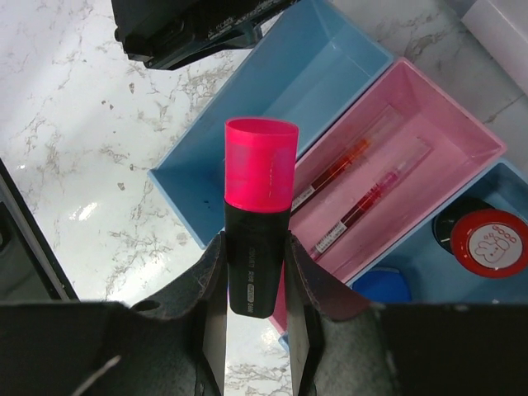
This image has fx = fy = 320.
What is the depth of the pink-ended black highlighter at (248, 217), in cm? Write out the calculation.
Actual size ≈ 2.6 cm
Endpoints: (225, 217), (289, 219)
Apparent size = sqrt((289 - 225)^2 + (219 - 217)^2) = 64 px
Depth = focal length * actual size / apparent size = 320 * 2.6 / 64 = 13.0 cm
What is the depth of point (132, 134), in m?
0.338
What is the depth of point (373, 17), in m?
0.247
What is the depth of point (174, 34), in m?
0.149
